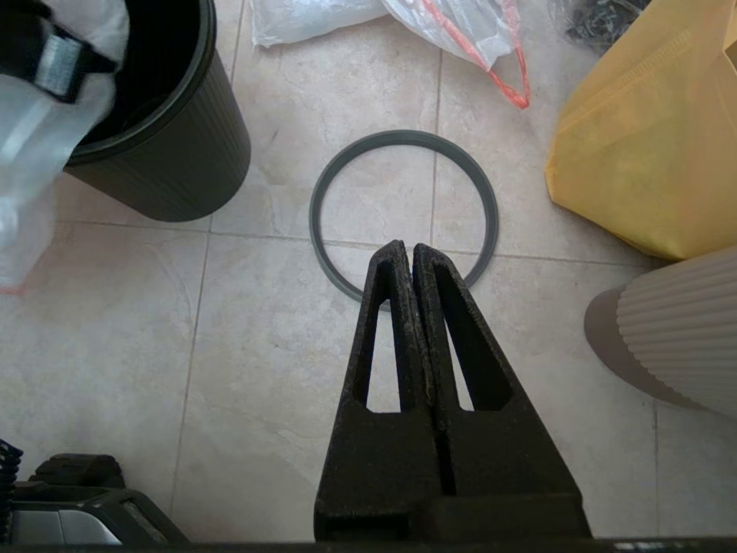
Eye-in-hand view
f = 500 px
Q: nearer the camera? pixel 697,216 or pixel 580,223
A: pixel 697,216
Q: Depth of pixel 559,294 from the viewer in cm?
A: 66.0 centimeters
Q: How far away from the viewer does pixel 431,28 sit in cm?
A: 63.1 centimeters
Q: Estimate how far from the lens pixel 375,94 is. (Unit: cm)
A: 70.7 centimeters
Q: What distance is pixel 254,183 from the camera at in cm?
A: 68.8 centimeters
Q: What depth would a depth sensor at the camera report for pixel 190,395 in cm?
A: 63.8 centimeters
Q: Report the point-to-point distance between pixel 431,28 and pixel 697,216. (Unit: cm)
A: 39.1 centimeters
